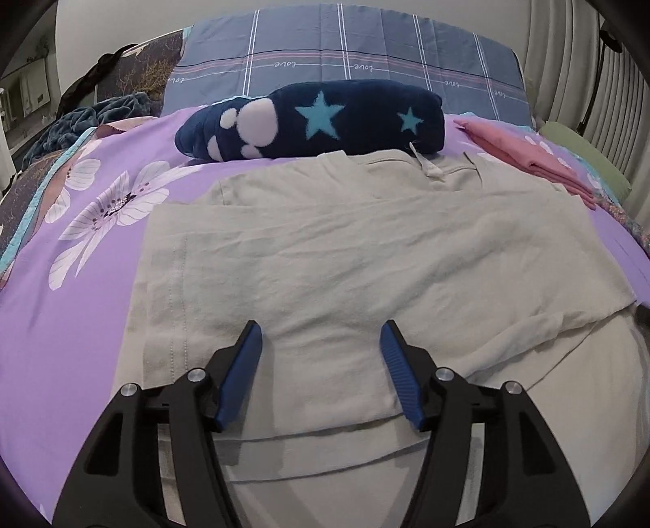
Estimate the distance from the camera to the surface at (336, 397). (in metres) 0.091
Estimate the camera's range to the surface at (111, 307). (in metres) 0.120
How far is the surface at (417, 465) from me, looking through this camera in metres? 0.070
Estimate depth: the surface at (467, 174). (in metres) 0.209
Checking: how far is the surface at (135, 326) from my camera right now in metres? 0.104
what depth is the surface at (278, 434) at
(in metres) 0.080
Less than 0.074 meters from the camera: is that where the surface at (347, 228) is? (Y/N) N
